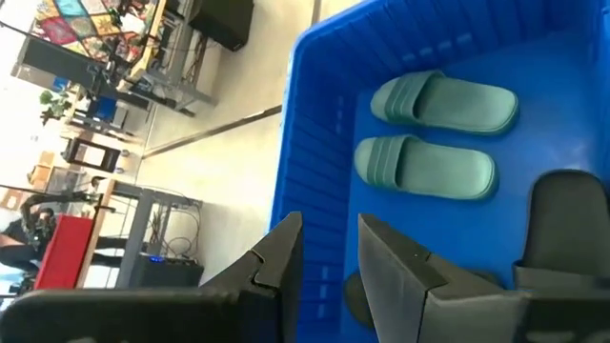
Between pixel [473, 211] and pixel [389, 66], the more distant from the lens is pixel [389, 66].
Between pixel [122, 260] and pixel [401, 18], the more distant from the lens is pixel [122, 260].
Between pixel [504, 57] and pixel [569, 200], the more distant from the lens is pixel [504, 57].
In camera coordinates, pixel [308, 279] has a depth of 21 in.
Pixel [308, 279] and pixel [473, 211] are 11 in apart.
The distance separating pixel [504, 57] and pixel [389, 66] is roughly 8 in.
